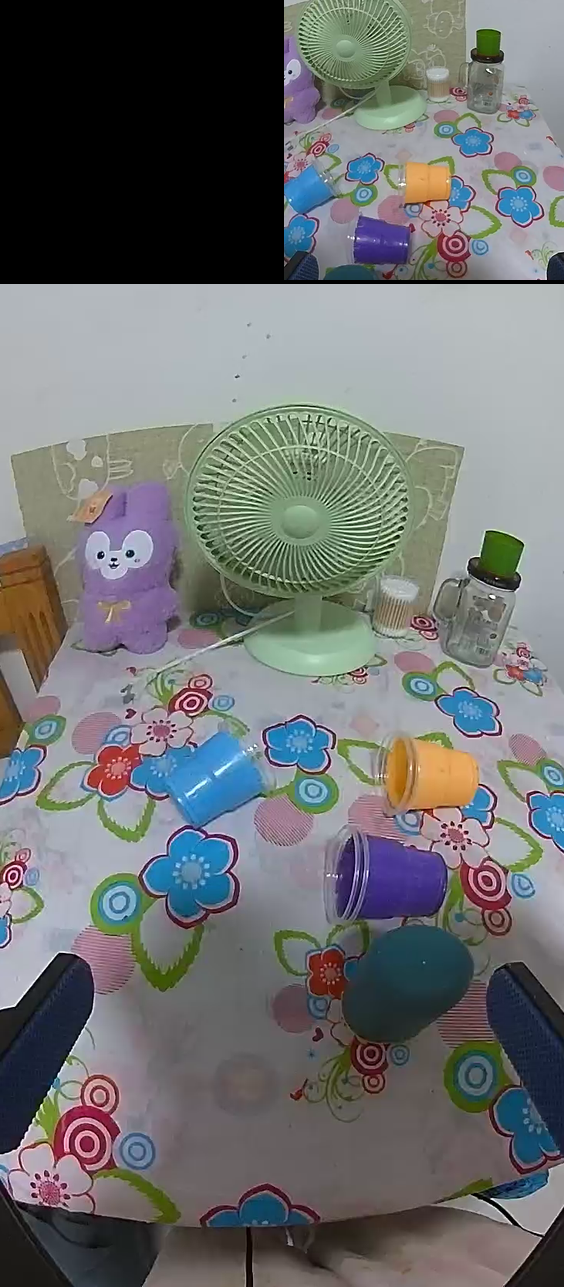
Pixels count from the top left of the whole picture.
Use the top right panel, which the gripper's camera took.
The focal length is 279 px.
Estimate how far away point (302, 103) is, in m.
0.616
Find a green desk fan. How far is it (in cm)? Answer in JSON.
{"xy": [362, 56], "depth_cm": 43.9}
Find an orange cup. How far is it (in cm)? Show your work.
Pixel: (428, 182)
Opposite edges: (405, 183), (450, 184)
Size in the image = √((450 − 405)² + (184 − 183)²) = 45 px
True size ≈ 7.0 cm
Depth = focal length × true size / size in the image = 279 × 7.0 / 45 = 43.4 cm
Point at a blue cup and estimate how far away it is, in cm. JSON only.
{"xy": [310, 189], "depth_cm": 42.4}
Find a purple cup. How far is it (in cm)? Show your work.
Pixel: (382, 240)
Opposite edges: (353, 239), (410, 243)
Size in the image = √((410 − 353)² + (243 − 239)²) = 57 px
True size ≈ 7.4 cm
Depth = focal length × true size / size in the image = 279 × 7.4 / 57 = 36.2 cm
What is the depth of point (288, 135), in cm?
62.2
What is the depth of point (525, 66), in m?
0.690
